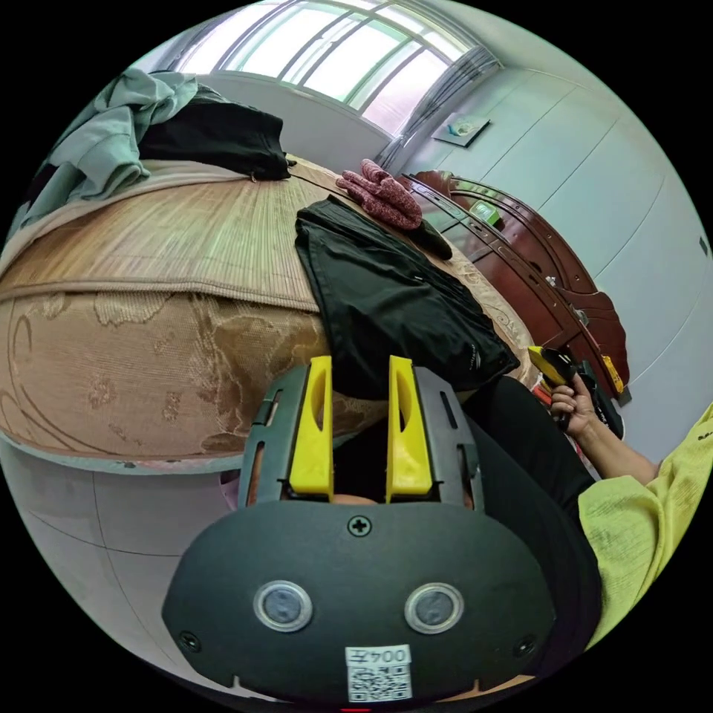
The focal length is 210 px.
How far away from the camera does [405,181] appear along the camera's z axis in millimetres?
1502

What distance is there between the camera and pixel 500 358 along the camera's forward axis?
41.8cm

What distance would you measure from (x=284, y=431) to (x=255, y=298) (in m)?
0.114

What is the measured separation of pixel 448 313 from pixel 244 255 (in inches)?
13.23

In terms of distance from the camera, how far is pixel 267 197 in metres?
0.314

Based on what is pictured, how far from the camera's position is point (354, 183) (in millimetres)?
657

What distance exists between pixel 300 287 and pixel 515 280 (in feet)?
3.608

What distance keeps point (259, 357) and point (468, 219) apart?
148.9 cm

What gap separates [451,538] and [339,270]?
26.5 cm

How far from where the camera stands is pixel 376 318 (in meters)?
0.215

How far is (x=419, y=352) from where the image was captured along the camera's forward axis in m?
0.248

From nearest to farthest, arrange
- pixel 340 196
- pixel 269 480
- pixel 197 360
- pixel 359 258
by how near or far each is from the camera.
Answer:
1. pixel 269 480
2. pixel 197 360
3. pixel 359 258
4. pixel 340 196

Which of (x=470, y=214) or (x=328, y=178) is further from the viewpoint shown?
(x=470, y=214)

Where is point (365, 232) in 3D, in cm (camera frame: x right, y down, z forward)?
(1.6, -30.9, 44.0)

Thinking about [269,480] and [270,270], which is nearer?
[269,480]

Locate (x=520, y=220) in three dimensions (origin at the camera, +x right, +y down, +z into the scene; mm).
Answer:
(1008, -887, 878)

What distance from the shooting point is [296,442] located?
74 mm

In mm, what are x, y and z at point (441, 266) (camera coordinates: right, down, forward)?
(353, -411, 797)

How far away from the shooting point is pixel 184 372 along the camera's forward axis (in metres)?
0.109

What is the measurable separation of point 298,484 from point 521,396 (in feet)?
1.414

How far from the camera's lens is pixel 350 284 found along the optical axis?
0.238m

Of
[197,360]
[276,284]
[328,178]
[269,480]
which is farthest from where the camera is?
[328,178]

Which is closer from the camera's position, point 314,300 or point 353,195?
point 314,300
